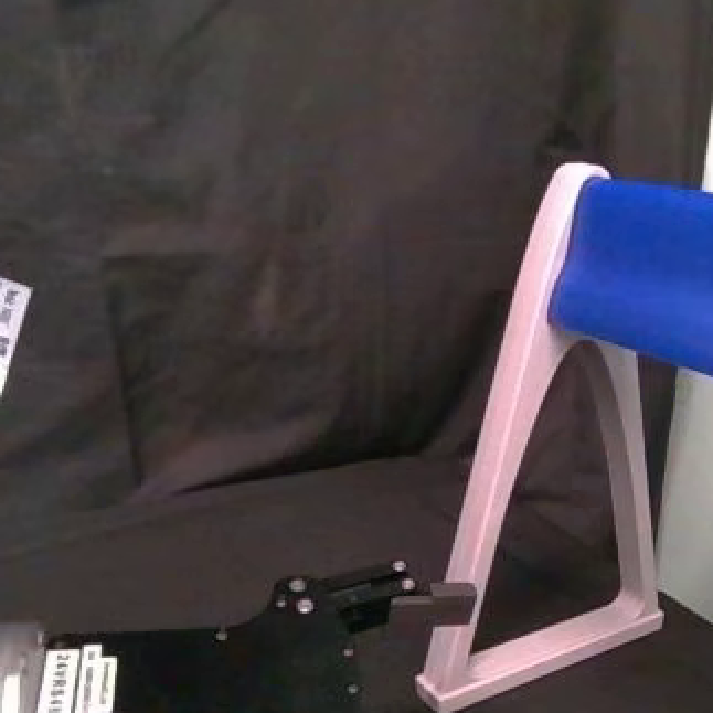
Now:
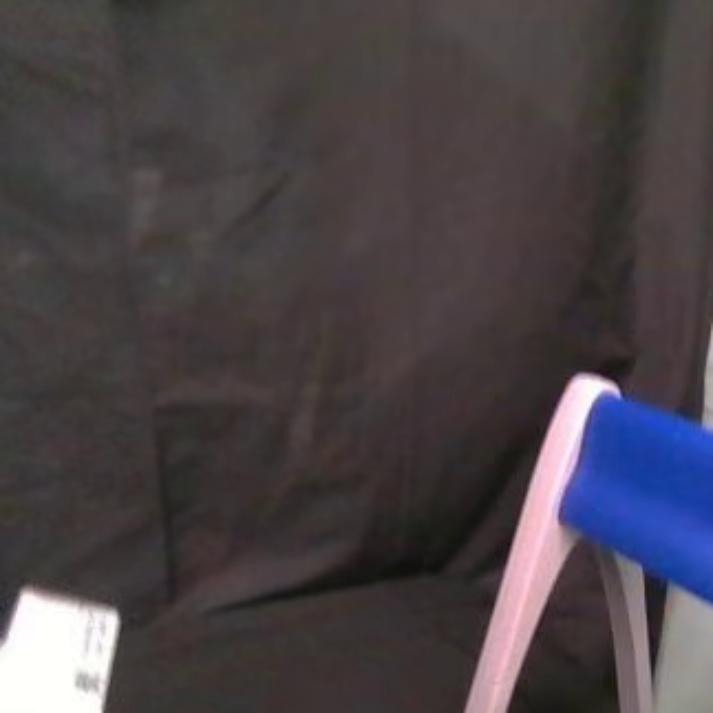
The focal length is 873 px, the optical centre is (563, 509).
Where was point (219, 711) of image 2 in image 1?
[191, 579]
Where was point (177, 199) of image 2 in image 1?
[112, 17]
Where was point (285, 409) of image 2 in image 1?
[247, 266]
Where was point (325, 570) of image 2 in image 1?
[299, 446]
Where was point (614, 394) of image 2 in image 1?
[603, 176]
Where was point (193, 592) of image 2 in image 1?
[158, 469]
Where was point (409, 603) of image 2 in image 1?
[389, 479]
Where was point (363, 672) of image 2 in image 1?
[342, 541]
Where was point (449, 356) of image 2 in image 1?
[421, 210]
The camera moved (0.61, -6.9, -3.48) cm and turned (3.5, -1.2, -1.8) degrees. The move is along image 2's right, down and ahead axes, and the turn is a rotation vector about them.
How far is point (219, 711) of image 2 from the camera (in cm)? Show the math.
Match in image 1: (191, 579)
Lens distortion: small
With the camera's turn undone = (191, 579) rotated by (-3.5, 1.2, 1.8) degrees = (207, 621)
Parallax in y = 621 - 711 = -90 px
Pixels from centre = 621 - 509 = 112 px
Depth = (focal length × move down - pixels from centre × move ahead) / parallax = (873 × (-6.9) - 112 × (-3.48)) / (-90) = (-6023.7 - (-389.76)) / (-90) = -5633.94 / (-90) = 62.6 cm
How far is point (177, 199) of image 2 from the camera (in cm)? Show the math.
Match in image 1: (112, 17)
Lens distortion: too large to triangulate
Depth ≈ 60.2 cm
